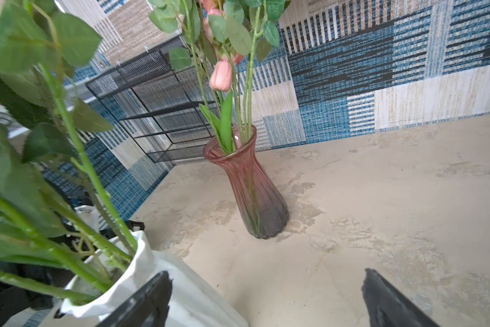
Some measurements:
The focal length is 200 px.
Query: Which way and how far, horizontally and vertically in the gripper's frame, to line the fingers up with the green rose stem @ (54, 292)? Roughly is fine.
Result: 17 cm to the left; 6 cm down
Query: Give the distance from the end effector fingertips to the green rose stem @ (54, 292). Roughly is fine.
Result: Around 18 cm
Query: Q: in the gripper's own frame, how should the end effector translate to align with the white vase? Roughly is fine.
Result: 6 cm to the left; 14 cm down
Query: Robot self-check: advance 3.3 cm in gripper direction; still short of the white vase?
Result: Yes
